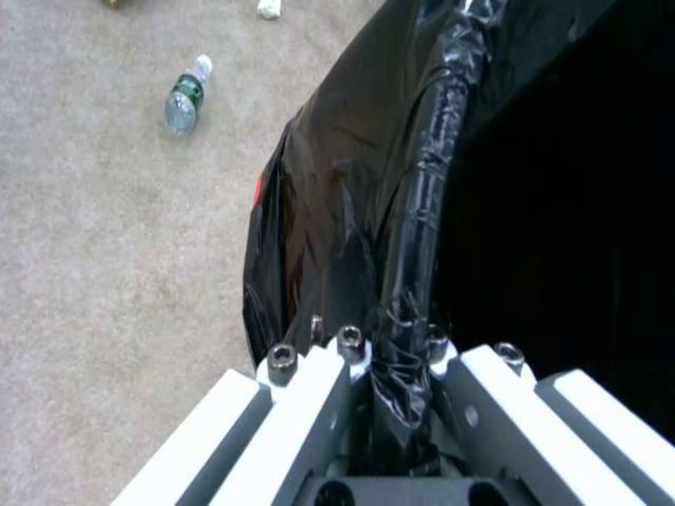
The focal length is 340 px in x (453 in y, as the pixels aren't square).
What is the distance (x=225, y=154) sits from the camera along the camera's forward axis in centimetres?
70.1

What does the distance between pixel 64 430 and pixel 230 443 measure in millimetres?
508

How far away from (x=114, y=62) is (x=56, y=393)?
0.523 metres

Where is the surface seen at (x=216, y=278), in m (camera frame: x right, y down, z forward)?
(-0.203, 0.034, 0.580)

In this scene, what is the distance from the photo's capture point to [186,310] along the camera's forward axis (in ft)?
1.778

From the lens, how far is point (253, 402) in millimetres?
75

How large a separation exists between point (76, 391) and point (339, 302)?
1.646 ft

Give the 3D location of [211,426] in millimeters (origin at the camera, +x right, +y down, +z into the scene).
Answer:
(-24, 26, 67)

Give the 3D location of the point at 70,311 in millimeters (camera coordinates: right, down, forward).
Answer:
(-384, 65, 489)

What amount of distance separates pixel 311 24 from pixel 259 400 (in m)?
1.069

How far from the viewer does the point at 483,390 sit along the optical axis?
0.242 ft

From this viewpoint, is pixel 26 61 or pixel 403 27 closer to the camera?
pixel 403 27

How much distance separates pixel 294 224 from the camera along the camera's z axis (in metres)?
0.150

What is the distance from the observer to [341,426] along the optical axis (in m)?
0.084

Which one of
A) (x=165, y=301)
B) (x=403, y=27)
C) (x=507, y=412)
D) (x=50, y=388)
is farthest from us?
(x=165, y=301)

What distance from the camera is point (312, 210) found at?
13.9 cm

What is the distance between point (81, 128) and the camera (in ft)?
2.039

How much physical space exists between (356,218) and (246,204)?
582mm

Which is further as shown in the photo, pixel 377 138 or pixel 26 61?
pixel 26 61

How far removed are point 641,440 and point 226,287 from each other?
570 mm

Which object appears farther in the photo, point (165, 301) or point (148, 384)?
point (165, 301)

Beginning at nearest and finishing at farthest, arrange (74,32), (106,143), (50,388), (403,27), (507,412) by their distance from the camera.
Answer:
(507,412)
(403,27)
(50,388)
(106,143)
(74,32)

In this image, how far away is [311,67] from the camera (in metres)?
0.915
